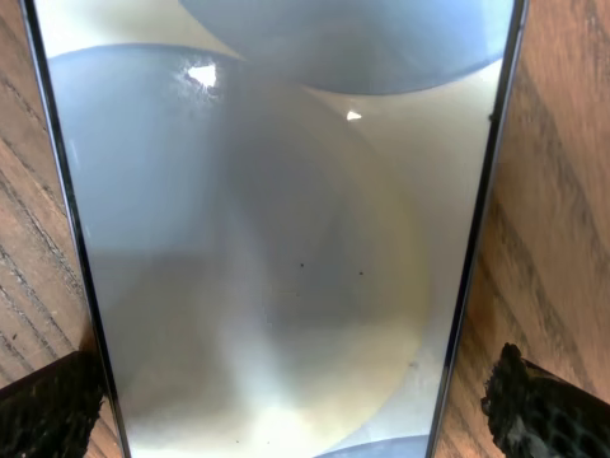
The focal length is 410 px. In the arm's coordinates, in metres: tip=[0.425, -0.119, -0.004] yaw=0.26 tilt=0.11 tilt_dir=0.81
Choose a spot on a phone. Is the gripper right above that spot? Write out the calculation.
Phone: pixel (276, 126)
Going straight down, the gripper lands at: (296, 368)
Error right in the image ~ -0.004 m
Error up in the image ~ 0.056 m
Image right, in the arm's axes = (cos(yaw), sin(yaw)) = (cos(0.26), sin(0.26)) = (0.966, 0.257)
Image up, in the arm's axes = (-sin(yaw), cos(yaw)) = (-0.257, 0.966)
Move = error right * image right + error up * image up = -0.004 * (0.966, 0.257) + 0.056 * (-0.257, 0.966) = (-0.018, 0.053) m
New position = tip + move = (0.425, -0.119) + (-0.018, 0.053) = (0.407, -0.066) m
Distance to move = sqrt((-0.018)**2 + 0.053**2) = 0.056 m
Lined up (within 0.02 m)? 0.056 >= 0.02, so no
